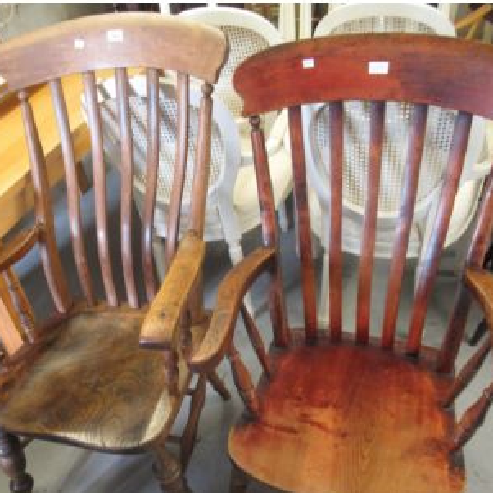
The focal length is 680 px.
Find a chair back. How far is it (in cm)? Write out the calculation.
Location: (379, 90)
Edges: (359, 343), (405, 35)
Size in the image = √((405 - 359)² + (343 - 35)²) = 311 px
True size ≈ 64.6 cm
Distance from the camera = focal length · true size / size in the image = 680 · 64.6 / 311 = 141.2 cm
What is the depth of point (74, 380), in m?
1.661
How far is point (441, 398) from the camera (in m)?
1.541
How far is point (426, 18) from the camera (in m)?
1.942
